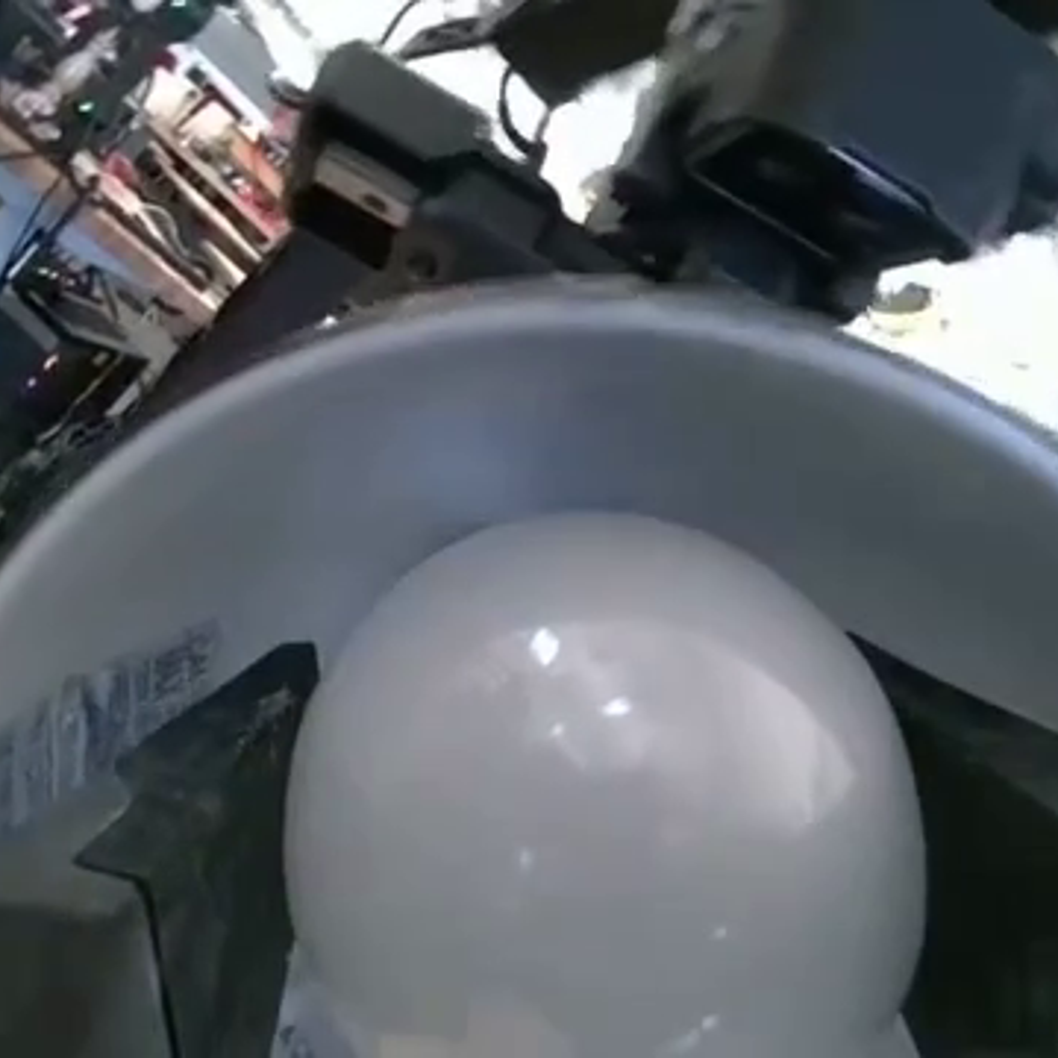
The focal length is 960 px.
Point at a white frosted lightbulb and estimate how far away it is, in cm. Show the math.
Location: (601, 768)
Edge pixels: (292, 786), (912, 786)
Size in the image = 912 - 292 = 620 px
True size: about 5.2 cm
Depth = focal length * true size / size in the image = 960 * 5.2 / 620 = 8.1 cm
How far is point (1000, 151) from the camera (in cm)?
14.9
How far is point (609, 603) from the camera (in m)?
0.079
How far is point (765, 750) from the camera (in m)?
0.075
